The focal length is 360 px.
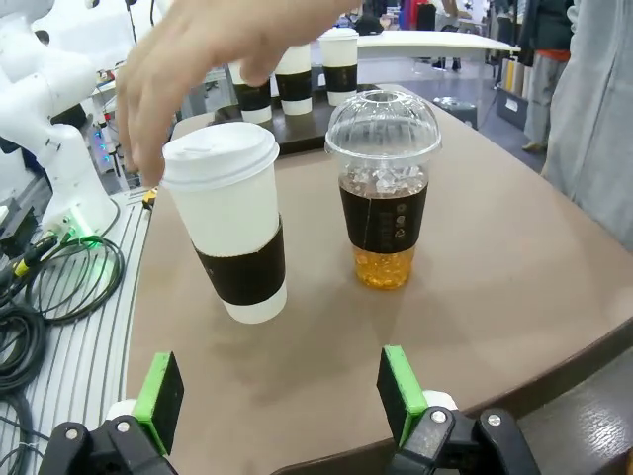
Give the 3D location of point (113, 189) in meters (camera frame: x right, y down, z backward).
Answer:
(-1.604, -0.459, -2.474)

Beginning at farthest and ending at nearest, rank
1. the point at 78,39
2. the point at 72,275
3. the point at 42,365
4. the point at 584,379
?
the point at 78,39, the point at 72,275, the point at 42,365, the point at 584,379

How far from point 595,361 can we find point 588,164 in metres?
0.319

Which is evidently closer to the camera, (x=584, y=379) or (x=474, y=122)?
(x=584, y=379)

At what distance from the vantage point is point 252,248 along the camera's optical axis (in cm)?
26.5

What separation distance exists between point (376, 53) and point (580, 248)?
176.0 cm

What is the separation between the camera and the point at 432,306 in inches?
12.68

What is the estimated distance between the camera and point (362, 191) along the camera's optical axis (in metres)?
0.268

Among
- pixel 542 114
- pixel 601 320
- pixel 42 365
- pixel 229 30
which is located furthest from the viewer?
pixel 542 114

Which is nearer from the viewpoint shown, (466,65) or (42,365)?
(42,365)

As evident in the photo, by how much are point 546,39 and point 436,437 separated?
3.024m

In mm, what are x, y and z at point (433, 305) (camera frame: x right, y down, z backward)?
(109, 54, -322)

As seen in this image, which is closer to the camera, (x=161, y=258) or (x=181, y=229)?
(x=161, y=258)

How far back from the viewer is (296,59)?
0.645 m

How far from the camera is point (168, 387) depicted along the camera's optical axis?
0.105 m

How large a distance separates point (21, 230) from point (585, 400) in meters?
1.112

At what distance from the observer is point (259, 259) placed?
0.275m

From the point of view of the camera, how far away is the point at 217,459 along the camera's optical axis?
0.224 meters

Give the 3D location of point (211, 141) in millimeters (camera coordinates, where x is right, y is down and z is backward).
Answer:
(-75, -76, -238)

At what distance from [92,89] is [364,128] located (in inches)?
26.88

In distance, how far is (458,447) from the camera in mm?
81

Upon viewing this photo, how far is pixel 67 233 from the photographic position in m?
0.649

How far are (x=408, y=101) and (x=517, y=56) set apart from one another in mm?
3469
